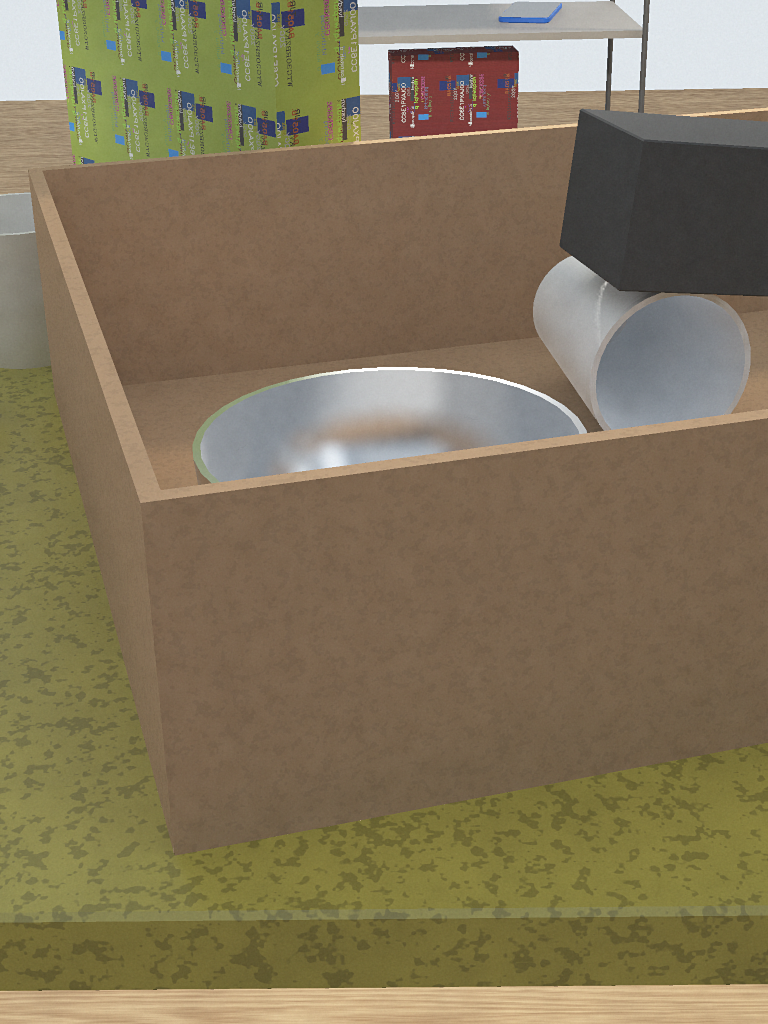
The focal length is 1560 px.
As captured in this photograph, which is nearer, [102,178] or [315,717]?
[315,717]

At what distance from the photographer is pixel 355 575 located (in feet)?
1.487

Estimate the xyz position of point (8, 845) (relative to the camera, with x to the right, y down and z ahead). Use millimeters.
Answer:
(-116, 103, 483)

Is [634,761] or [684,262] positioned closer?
[634,761]

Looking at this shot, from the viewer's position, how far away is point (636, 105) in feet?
16.219

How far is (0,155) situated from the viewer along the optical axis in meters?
4.483

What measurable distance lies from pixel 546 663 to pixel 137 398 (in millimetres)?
384

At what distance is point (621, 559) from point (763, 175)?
10.71 inches

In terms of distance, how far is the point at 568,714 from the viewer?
497 mm

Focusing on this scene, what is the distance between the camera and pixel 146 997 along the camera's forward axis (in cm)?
143.8

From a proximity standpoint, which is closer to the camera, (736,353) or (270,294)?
(736,353)

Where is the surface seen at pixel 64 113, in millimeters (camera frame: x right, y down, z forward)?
(-1024, -1277, 4992)

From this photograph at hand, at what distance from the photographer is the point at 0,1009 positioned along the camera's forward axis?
4.684ft

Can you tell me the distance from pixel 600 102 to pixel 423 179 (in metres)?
4.376

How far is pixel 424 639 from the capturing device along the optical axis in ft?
1.540

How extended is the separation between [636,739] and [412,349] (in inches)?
15.59

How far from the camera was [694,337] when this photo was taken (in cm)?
76.0
